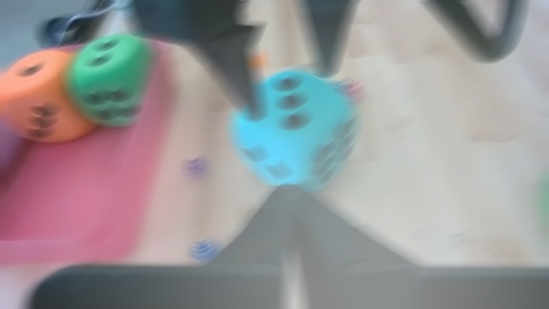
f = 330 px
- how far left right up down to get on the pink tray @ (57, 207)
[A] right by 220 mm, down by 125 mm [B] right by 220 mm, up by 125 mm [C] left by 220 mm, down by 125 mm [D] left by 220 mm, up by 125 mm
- C
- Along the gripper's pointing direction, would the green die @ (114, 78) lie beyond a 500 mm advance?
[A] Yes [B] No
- B
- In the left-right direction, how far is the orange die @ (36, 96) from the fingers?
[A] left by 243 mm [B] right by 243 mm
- A
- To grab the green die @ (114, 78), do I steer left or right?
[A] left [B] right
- A
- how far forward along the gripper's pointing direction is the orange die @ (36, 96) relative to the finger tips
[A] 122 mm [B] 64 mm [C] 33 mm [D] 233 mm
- D
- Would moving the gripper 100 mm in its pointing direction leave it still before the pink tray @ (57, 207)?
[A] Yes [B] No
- A
